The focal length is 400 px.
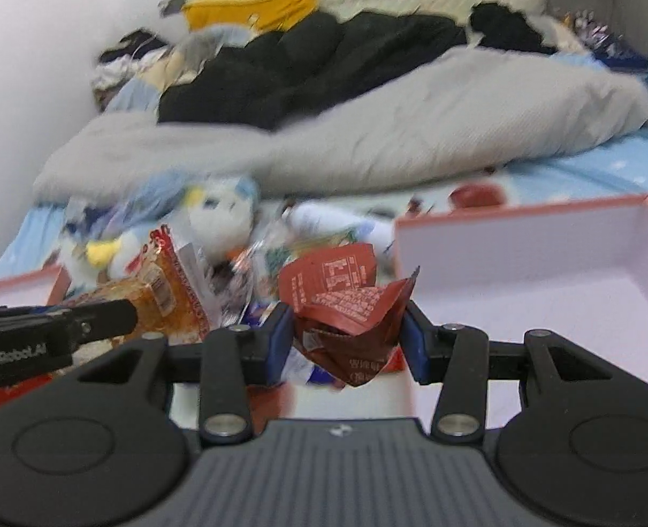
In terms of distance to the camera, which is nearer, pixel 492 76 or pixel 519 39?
pixel 492 76

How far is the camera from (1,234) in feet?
3.552

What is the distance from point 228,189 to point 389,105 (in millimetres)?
354

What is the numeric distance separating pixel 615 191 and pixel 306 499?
723 mm

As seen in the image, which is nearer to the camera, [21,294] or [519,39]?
[21,294]

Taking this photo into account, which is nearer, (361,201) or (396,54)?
(361,201)

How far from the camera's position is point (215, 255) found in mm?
529

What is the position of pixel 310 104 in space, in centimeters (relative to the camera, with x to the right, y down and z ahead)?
(-2.8, -31.2, 74.3)

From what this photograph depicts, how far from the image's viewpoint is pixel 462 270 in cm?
46.1

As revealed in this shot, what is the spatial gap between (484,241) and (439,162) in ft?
0.746

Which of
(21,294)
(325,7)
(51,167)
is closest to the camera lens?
(21,294)

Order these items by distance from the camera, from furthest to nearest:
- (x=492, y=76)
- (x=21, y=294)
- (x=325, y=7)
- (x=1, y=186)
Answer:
(x=325, y=7), (x=1, y=186), (x=492, y=76), (x=21, y=294)

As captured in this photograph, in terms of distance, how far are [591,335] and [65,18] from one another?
211.7 cm

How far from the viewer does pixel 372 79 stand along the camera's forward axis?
774mm

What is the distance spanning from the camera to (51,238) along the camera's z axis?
28.47 inches

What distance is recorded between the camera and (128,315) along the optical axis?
0.173 meters

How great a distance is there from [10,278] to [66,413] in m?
0.770

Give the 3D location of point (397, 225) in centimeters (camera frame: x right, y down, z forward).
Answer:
(7.9, -4.1, 42.1)

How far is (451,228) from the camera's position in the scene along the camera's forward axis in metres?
0.422

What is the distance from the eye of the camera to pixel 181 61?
1.281 m

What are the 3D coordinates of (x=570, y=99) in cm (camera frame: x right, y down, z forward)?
(46.3, -29.6, 59.4)

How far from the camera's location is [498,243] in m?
0.431

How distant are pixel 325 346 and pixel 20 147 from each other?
64.03 inches
